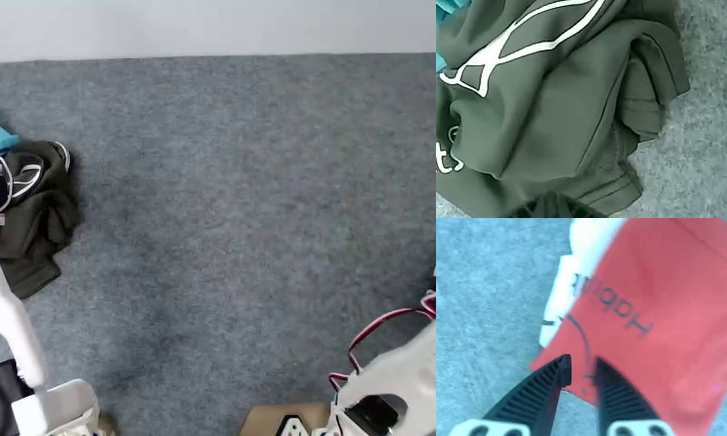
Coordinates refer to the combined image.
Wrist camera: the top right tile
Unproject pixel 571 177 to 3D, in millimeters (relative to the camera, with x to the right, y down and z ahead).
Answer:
(-5, 32, 208)

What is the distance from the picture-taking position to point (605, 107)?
7.94 inches

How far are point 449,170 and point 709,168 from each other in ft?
0.448

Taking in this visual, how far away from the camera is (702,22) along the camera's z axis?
0.234 m

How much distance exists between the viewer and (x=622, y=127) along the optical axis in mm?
220

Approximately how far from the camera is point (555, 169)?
0.205 meters

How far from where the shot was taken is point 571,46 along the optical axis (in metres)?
0.197

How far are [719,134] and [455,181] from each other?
0.457 feet

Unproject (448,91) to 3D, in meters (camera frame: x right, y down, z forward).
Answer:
(-0.063, -0.008, 0.213)

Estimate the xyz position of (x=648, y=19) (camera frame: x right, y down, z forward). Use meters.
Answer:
(0.032, -0.043, 0.218)

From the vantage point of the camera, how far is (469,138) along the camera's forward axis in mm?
196

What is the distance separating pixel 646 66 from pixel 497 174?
0.086 metres

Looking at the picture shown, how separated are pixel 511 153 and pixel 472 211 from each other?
0.048m

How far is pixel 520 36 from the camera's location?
7.63 inches

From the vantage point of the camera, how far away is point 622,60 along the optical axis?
0.202m

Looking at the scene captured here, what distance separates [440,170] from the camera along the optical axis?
0.716 ft

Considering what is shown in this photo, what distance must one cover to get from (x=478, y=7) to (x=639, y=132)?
9.6 cm

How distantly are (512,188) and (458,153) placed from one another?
0.034 m
